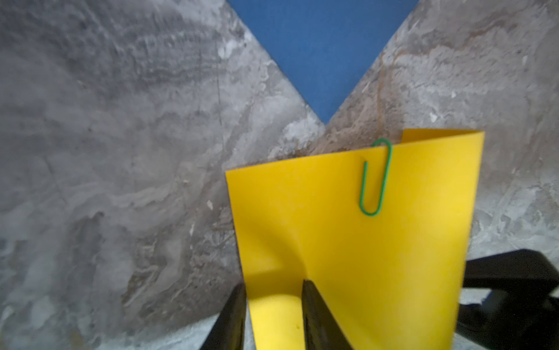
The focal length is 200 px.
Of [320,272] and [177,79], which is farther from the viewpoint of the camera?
[320,272]

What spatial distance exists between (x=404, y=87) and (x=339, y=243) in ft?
0.271

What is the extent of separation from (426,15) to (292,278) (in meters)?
0.137

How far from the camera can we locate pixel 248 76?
0.073 m

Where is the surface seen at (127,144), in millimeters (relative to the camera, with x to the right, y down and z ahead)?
(-49, -11, 65)

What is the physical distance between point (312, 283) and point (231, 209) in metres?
0.049

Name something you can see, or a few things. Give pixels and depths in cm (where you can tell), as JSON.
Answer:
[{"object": "yellow document", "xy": [378, 257]}, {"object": "green paperclip", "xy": [375, 178], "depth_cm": 8.5}]

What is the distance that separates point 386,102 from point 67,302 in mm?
155

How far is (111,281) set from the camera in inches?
2.87

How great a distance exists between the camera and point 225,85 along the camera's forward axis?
71mm

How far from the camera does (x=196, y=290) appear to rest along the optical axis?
0.284ft

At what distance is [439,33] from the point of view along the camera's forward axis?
102 mm

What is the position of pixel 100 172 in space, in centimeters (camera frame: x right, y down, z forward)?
(-5.7, -0.2, 6.4)

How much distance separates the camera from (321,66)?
0.082 meters

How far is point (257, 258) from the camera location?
8.9cm

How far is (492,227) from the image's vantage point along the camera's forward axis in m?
0.181
